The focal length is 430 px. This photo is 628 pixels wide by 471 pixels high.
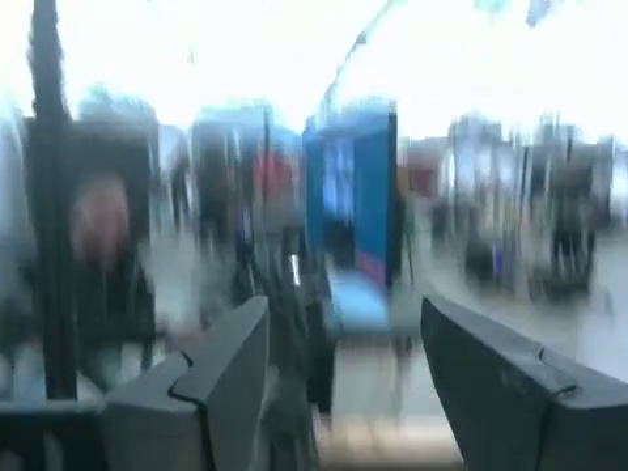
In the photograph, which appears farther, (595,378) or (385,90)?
(385,90)

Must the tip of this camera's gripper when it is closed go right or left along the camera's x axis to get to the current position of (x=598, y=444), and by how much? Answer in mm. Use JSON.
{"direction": "right", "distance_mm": 25}

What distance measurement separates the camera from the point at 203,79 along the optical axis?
7.572 ft

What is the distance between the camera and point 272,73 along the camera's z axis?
2386 millimetres

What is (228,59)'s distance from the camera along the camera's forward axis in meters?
2.344

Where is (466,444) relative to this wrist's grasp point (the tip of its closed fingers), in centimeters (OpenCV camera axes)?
(2.1, 2.2, -2.6)

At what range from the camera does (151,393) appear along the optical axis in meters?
0.061

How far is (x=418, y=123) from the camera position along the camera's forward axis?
2.719 meters

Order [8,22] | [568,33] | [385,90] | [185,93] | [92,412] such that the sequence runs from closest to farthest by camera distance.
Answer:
[92,412] < [8,22] < [185,93] < [385,90] < [568,33]

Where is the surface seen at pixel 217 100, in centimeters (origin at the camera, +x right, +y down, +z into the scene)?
(-52.7, -74.1, 231.9)

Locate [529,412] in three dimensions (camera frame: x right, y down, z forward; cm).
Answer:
(3.2, 2.6, 6.4)

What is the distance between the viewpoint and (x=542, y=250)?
288.4 centimetres

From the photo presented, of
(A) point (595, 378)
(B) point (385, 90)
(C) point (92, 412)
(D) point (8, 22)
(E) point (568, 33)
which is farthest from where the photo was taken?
(E) point (568, 33)

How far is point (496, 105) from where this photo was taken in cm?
280.4

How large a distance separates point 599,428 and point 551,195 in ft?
10.641

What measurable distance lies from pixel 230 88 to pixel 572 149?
2268mm

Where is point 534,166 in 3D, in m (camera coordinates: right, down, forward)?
(1.470, -0.459, 2.855)

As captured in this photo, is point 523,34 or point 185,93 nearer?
point 185,93

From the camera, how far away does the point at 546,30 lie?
9.193 feet

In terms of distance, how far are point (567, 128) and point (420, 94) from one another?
3.414 feet

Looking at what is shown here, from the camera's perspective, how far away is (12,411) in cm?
3.5

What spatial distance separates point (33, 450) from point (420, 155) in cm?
286.2

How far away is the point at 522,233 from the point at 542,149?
22.54 inches

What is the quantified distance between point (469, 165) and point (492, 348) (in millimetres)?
2934

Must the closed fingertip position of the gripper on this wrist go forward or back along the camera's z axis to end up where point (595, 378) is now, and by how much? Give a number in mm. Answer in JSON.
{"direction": "back", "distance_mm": 45}

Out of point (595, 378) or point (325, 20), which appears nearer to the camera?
point (595, 378)

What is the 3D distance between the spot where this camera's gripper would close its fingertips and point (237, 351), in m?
0.041
